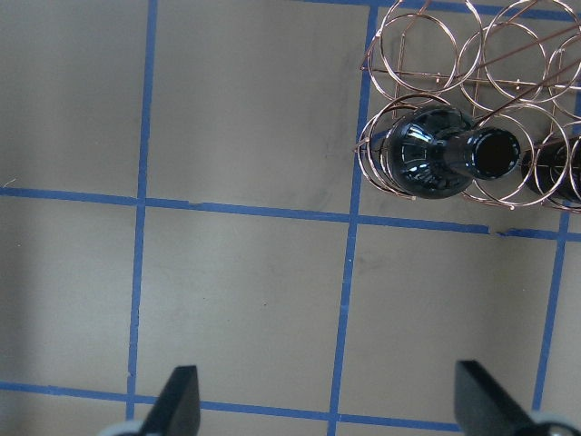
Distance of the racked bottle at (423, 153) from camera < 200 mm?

No

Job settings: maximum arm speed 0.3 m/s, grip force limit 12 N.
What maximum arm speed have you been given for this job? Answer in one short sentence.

My maximum arm speed is 0.3 m/s.

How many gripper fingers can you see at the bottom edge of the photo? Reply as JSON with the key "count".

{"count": 2}

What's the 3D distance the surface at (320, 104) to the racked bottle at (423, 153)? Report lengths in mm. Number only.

200

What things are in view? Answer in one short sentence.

I can see a coiled wire rack, dark bottles in it, a surface marked with a blue grid, and my gripper's fingers.

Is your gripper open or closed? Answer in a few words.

It is open.

